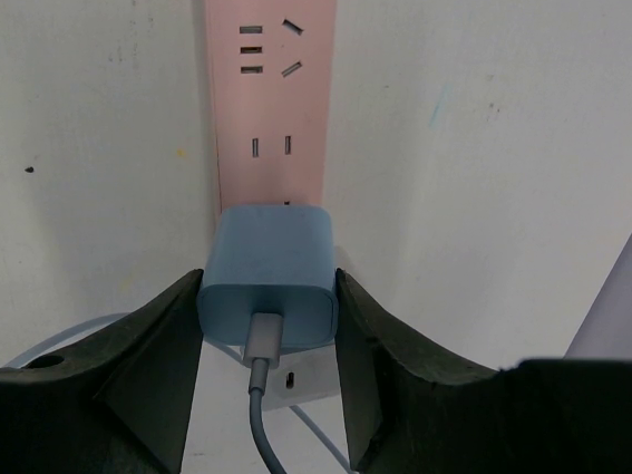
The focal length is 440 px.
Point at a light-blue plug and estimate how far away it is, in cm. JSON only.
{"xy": [271, 260], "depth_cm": 13.3}
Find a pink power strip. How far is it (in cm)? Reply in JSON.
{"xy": [269, 6], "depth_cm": 13.8}
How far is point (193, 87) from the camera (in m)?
0.171
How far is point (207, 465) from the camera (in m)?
0.301
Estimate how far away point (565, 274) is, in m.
0.294
